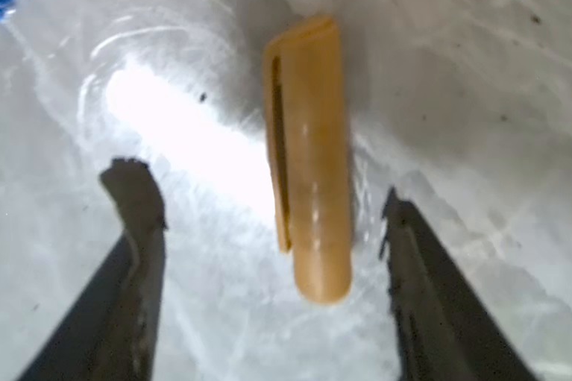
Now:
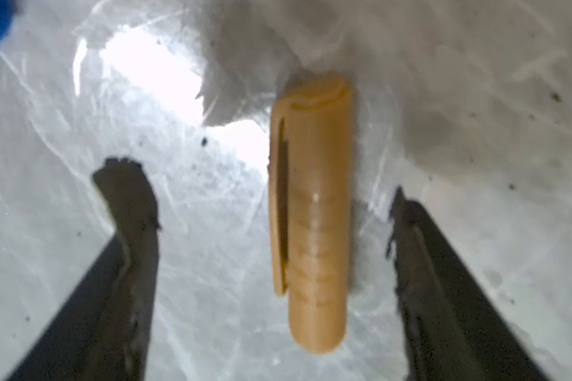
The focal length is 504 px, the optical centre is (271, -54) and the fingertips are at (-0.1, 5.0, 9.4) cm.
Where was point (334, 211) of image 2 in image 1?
[328, 143]
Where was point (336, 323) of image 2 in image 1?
[341, 269]
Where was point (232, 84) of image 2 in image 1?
[226, 35]
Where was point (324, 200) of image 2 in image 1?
[317, 130]
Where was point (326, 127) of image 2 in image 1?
[311, 56]
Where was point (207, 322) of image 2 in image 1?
[215, 295]
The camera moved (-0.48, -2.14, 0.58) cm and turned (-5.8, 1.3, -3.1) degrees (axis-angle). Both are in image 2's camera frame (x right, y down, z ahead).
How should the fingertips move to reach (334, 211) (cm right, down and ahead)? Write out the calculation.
Same point in image 1: (328, 143)
Lens distortion: small
Corrected for the turn = (328, 143) rotated by (5.8, -1.3, 3.1) degrees = (306, 88)
Shift in y = 88 - 211 = -123 px
Pixels from centre = 88 - (-54) = 142 px
Depth = (focal length * move down - pixels from centre * move ahead) / shift = (504 * (-2.14) - 142 * 0.58) / (-123) = (-1078.56 - 82.36) / (-123) = -1160.92 / (-123) = 9.4 cm
Right of the camera ~ 1.2 cm
Down from the camera ~ 4.7 cm
Offset = (right, down, depth) - fingertips = (1.2, 4.7, 9.4) - (-0.1, 5.0, 9.4) = (1.3, -0.3, 0.0) cm
Between the fingers? yes
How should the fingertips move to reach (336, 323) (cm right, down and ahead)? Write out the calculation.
Same point in image 1: (341, 269)
Lens distortion: small
Corrected for the turn = (341, 269) rotated by (5.8, -1.3, 3.1) degrees = (311, 203)
Shift in y = 203 - 323 = -120 px
Pixels from centre = 203 - (-54) = 257 px
Depth = (focal length * move down - pixels from centre * move ahead) / shift = (504 * (-2.14) - 257 * 0.58) / (-120) = (-1078.56 - 149.06) / (-120) = -1227.62 / (-120) = 10.2 cm
Right of the camera ~ 1.3 cm
Down from the camera ~ 7.2 cm
Offset = (right, down, depth) - fingertips = (1.3, 7.2, 10.2) - (-0.1, 5.0, 9.4) = (1.4, 2.2, 0.8) cm
Between the fingers? no
